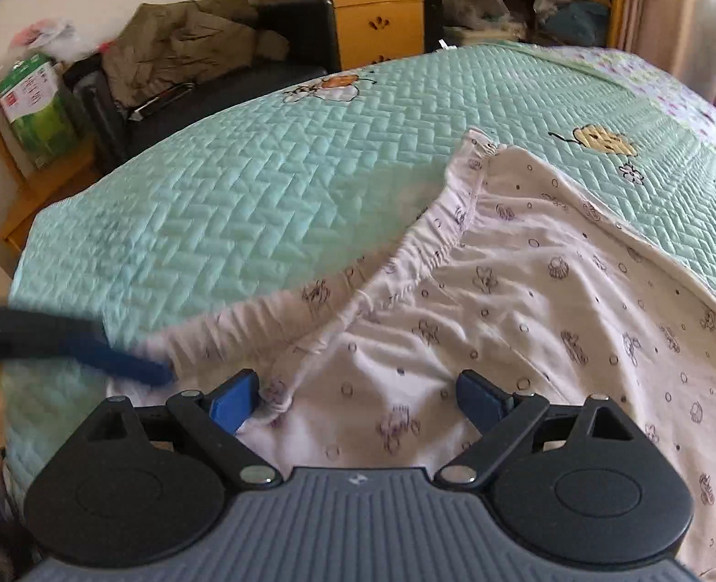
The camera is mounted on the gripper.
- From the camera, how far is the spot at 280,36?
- approx. 33.1 in
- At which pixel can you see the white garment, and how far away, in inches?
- 519,315, 6.6 in
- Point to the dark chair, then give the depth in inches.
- 212,86, 30.8 in
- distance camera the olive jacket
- approx. 28.5 in
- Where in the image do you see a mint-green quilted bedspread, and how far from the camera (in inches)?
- 221,187, 10.0 in
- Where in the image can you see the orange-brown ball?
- no orange-brown ball visible
